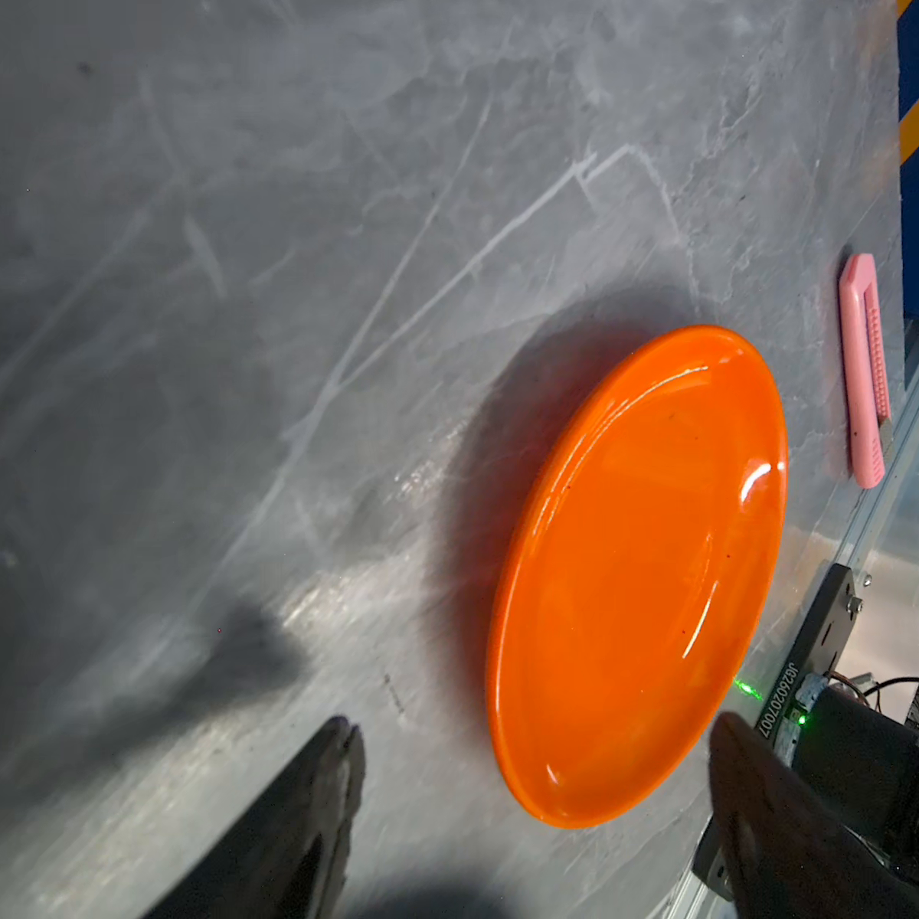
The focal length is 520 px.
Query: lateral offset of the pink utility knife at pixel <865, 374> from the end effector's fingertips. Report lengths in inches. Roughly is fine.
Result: right: 7in
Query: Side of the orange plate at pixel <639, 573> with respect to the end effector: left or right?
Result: right
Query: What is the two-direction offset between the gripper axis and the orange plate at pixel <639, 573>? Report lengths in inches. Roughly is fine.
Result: right: 1in; down: 1in
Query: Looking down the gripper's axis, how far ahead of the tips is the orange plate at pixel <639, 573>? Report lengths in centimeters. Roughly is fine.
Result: roughly 8cm
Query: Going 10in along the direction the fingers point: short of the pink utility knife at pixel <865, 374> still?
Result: no
